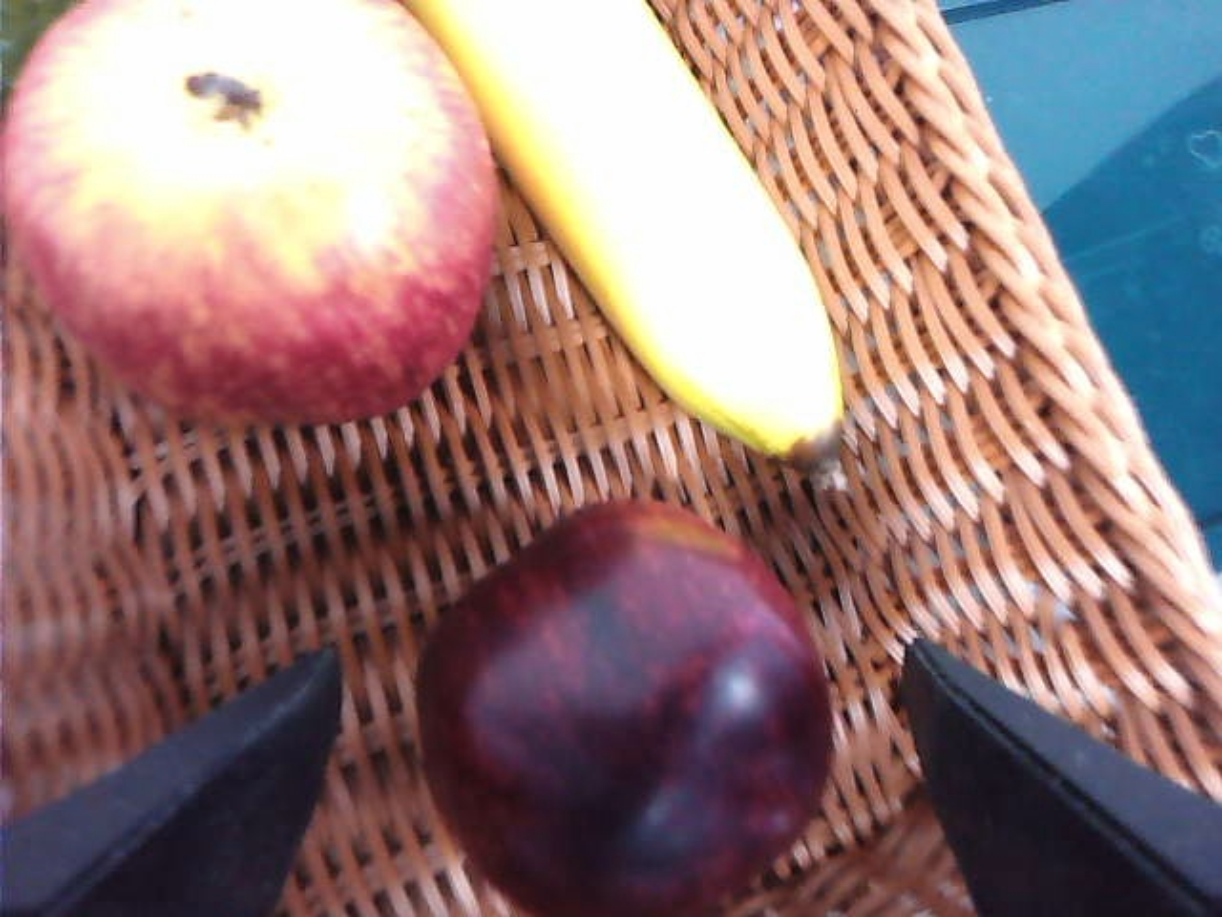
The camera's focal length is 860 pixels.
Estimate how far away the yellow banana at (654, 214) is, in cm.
15.8
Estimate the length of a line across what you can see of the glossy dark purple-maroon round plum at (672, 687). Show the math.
True size: about 5.6 cm
Edge pixels: (462, 848), (789, 598)
Apparent size = sqrt((789 - 462)^2 + (848 - 598)^2) = 412 px
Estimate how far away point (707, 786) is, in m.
0.110
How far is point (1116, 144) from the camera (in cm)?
23.0
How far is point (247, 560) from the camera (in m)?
0.164
